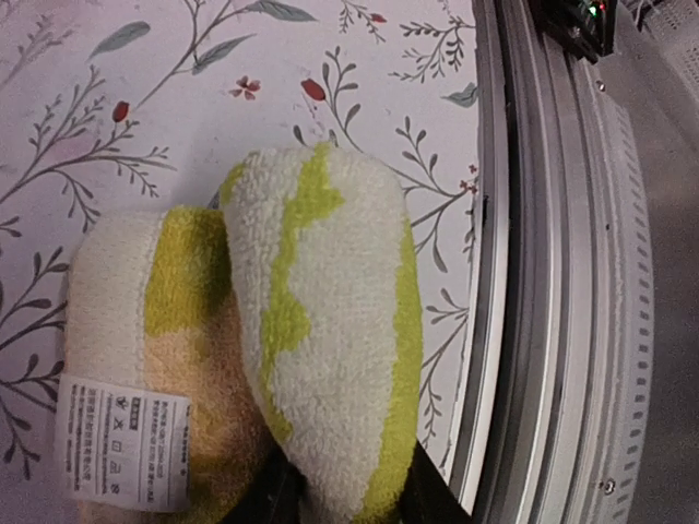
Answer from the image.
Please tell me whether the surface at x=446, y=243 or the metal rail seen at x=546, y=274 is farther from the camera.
the metal rail seen at x=546, y=274
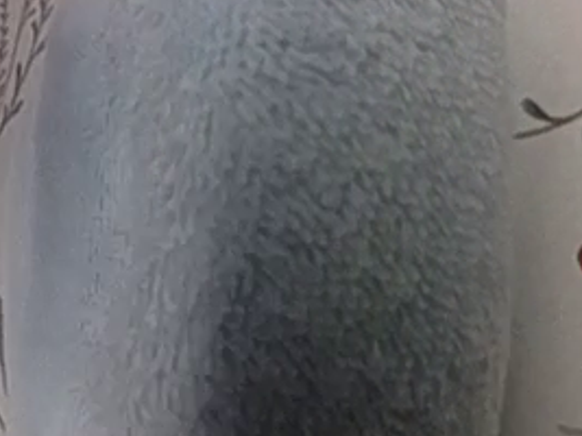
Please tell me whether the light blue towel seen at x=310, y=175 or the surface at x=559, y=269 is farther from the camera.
the surface at x=559, y=269
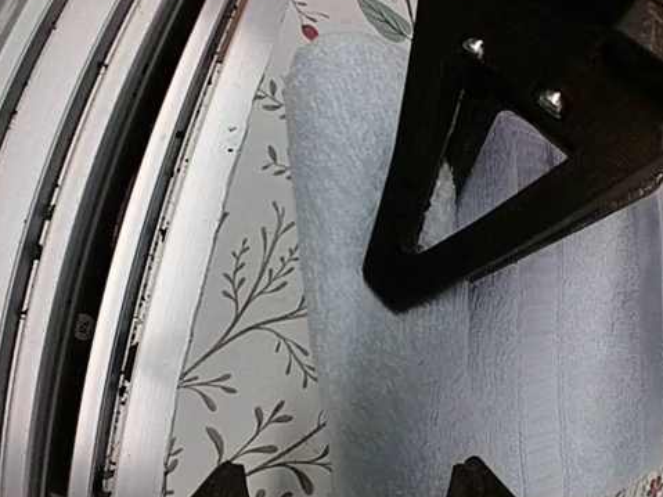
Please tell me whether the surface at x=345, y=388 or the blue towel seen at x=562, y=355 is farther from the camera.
the blue towel seen at x=562, y=355
